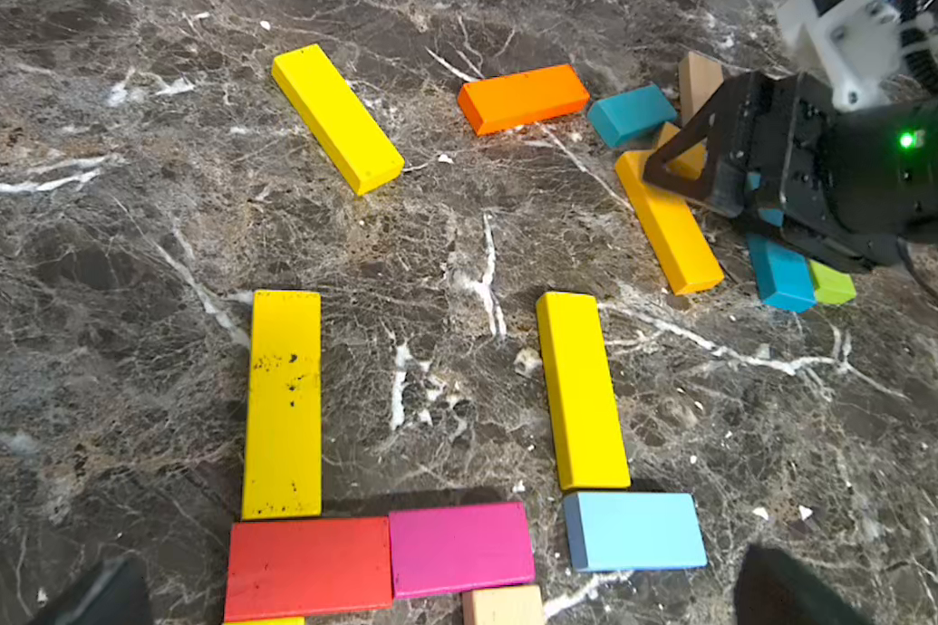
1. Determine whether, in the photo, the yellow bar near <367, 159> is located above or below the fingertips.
The yellow bar near <367, 159> appears above the fingertips in the photo.
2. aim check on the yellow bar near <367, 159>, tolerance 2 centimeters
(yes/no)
no
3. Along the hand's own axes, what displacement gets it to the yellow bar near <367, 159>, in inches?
Move 1.4 inches to the left, 1.1 inches down and 9.7 inches forward.
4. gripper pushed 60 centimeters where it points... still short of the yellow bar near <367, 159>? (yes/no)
no
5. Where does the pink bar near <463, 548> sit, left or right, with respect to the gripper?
Right, as far as I can tell.
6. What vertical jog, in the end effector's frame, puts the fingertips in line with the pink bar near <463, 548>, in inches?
The gripper's vertical error to the pink bar near <463, 548>, expressed in its own frame, is 5.1 inches down.
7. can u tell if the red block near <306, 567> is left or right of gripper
Left, I think.
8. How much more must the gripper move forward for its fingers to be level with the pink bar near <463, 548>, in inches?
The pink bar near <463, 548>: 4.1 inches.
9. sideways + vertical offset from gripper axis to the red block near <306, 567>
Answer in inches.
To line the gripper up with the red block near <306, 567> in its own frame, it should move 1.8 inches to the left and 4.6 inches down.
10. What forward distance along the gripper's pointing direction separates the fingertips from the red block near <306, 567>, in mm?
87 millimeters or so.
